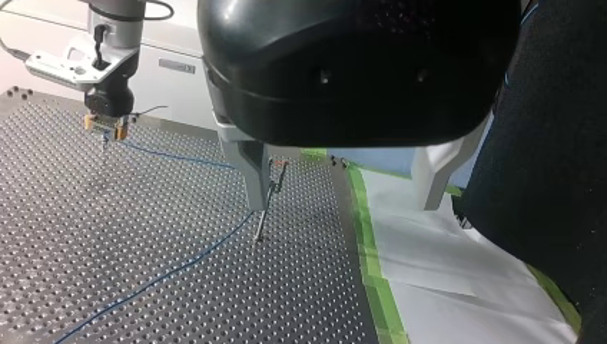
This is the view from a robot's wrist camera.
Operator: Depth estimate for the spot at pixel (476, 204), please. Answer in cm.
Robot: 110.5
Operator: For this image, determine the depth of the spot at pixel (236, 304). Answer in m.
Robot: 0.651
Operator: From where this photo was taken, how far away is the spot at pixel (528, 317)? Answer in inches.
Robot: 32.5
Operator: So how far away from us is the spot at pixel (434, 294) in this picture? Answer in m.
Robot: 0.804
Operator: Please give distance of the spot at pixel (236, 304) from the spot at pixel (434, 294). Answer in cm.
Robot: 37.3
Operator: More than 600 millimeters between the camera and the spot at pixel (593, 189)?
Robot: yes
